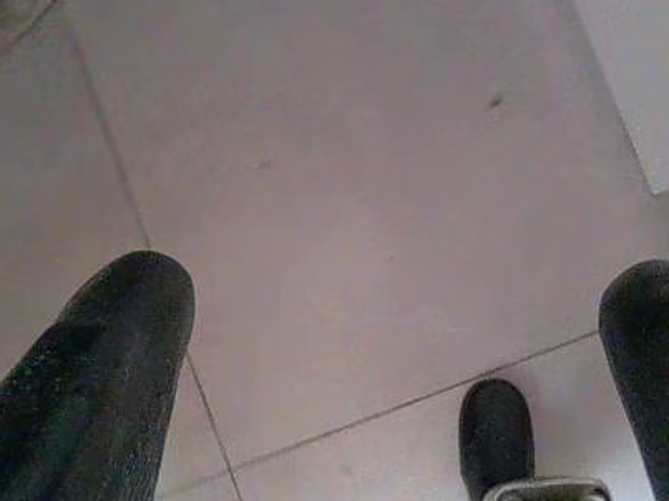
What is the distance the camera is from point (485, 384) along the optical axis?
64.3cm

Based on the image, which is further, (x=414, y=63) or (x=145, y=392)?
(x=414, y=63)

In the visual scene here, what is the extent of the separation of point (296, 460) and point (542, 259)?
306 mm

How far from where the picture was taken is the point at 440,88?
0.669 metres

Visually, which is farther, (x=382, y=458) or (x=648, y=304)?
(x=382, y=458)

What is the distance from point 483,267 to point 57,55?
0.476 meters

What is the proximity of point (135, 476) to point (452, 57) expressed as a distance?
645 mm

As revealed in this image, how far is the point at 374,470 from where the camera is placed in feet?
2.143

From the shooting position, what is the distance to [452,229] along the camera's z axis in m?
0.659

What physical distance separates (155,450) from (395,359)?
578 mm

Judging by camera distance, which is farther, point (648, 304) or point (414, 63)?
point (414, 63)

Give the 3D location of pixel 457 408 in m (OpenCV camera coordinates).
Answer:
(0.117, 0.152, 0.651)

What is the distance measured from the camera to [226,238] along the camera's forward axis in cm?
67.5

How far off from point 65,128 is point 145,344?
67.4cm

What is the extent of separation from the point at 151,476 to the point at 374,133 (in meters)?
0.601

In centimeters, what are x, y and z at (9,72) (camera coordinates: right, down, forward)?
(-32.8, -18.0, 69.9)

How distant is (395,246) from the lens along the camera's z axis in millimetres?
662

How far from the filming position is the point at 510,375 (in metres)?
0.649

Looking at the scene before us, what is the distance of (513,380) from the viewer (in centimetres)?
64.9

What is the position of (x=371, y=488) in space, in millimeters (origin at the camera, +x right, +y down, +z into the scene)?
(35, 229, 653)

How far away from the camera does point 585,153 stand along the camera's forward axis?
25.91 inches
